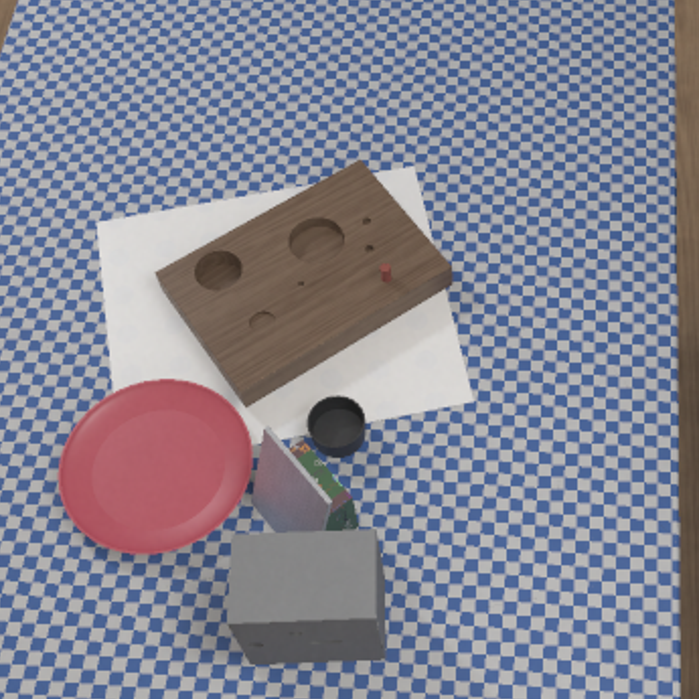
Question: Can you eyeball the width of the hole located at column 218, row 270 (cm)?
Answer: 4.1 centimetres.

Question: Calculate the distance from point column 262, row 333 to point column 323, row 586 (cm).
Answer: 27.0 centimetres.

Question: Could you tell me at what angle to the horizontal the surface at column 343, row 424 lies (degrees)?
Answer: 1 degree.

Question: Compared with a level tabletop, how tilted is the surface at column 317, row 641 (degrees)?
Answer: 90 degrees.

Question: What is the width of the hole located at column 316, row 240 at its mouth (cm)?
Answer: 4.9 centimetres.

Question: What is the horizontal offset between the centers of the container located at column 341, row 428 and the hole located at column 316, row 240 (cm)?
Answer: 17.6 centimetres.

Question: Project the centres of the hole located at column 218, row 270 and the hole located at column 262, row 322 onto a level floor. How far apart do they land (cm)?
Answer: 6.7 centimetres.

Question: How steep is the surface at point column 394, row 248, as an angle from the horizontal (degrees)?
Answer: 0 degrees.

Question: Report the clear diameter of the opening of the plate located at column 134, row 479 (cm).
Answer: 15.1 centimetres.

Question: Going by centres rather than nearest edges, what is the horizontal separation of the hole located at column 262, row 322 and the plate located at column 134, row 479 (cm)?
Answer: 14.6 centimetres.

